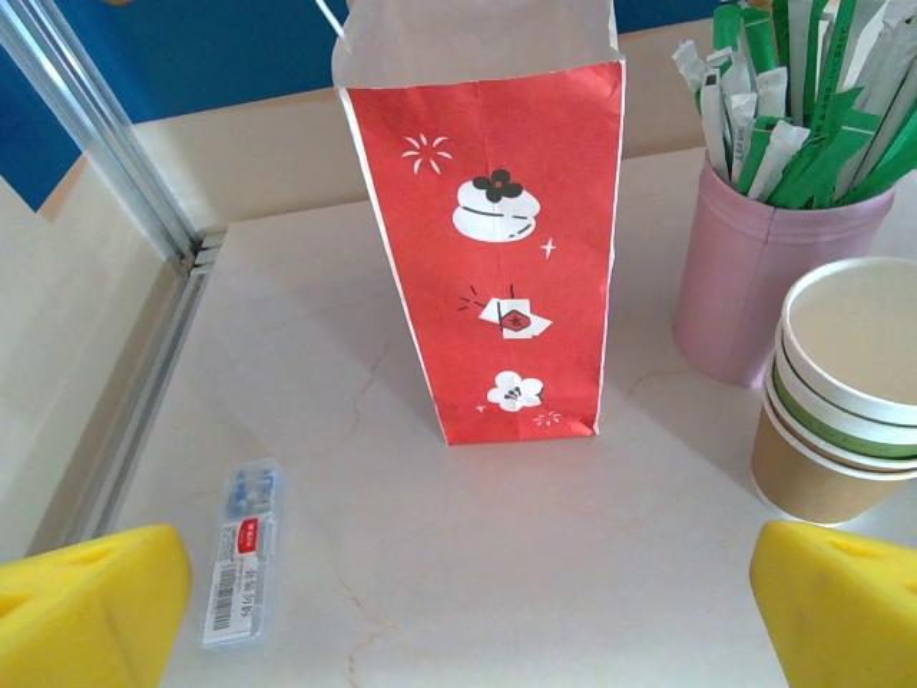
1. Scanning this image left to right, as in English, would you reach the small packet at [237, 615] before or after the centre?
before
2. Which direction, right or left, should a viewer glance to move from the small packet at [237, 615] over to the cup in this picture?
right
3. Working up from the photo's lower edge, would the cup be met later than the small packet at [237, 615]?
yes
4. To move the cup to the centre of the picture, should it be slid left or right?
left
